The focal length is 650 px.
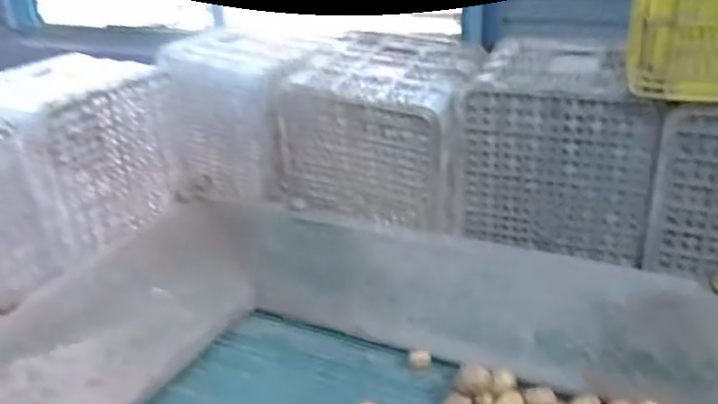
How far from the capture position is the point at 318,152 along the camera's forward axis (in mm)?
1277

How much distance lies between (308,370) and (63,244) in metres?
0.52

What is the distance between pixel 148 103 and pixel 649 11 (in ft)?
3.04

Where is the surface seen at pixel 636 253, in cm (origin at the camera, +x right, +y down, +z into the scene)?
(46.6, 8.6, 109.2)

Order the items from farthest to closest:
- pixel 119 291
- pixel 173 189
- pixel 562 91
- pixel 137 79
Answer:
pixel 173 189
pixel 137 79
pixel 119 291
pixel 562 91

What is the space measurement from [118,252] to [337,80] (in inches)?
22.64

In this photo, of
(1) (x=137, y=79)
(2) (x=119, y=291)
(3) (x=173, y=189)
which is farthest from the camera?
(3) (x=173, y=189)

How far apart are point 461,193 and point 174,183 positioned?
63.3cm

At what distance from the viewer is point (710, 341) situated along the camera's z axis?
984 mm

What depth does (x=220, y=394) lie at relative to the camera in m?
1.08

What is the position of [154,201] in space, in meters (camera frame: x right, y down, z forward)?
(-0.436, -0.001, 1.388)

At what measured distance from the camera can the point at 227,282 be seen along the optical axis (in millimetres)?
1266

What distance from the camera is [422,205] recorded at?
122.9 centimetres

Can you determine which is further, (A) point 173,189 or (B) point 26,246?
(A) point 173,189

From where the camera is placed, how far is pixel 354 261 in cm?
134.5

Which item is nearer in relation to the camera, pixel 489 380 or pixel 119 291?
pixel 489 380

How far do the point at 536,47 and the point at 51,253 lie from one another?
3.238ft

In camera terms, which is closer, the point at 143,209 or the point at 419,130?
the point at 419,130

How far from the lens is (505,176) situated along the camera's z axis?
1156mm

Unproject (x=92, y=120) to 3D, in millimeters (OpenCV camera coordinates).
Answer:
(-499, -152, 1216)

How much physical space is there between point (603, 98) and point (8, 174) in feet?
3.20

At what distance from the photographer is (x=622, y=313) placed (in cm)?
109.5

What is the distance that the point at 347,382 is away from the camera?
1.13 metres
